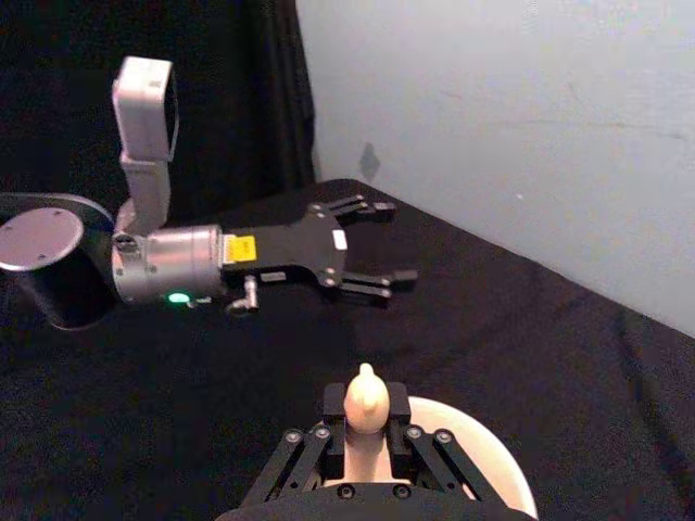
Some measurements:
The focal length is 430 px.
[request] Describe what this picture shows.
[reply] A gripper at the bottom holds a pale, rounded object above a light-coloured round item, while another robot arm with an open gripper reaches in from the left over a black cloth-covered surface beside a pale wall.
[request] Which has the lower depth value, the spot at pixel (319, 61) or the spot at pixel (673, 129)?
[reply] the spot at pixel (673, 129)
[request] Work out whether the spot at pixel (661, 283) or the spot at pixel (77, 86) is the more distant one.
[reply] the spot at pixel (77, 86)
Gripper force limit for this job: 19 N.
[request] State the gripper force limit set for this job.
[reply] 19 N
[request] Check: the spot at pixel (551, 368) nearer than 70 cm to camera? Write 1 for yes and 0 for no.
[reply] 1
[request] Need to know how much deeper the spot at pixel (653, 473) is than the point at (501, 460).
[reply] 5.3 cm
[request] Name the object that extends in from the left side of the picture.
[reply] It is a robot arm with a two-fingered gripper.
